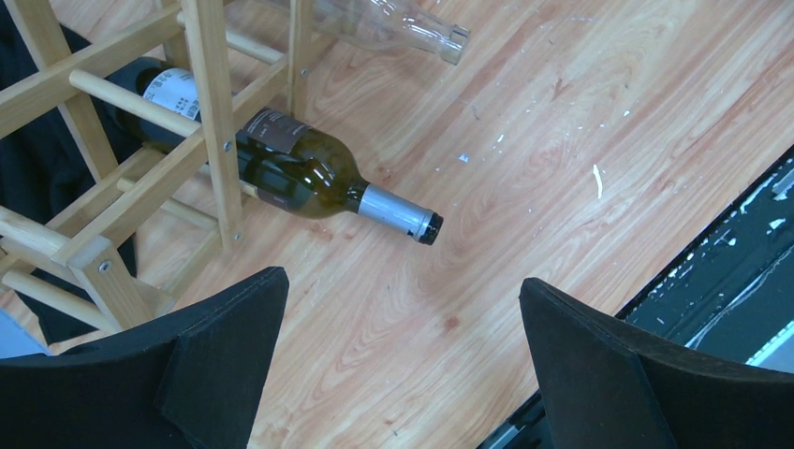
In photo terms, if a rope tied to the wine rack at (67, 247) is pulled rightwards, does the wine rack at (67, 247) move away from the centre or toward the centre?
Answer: Toward the centre.
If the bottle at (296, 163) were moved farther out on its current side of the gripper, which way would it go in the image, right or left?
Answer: Left.
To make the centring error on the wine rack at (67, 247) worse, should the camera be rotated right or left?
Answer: Right.
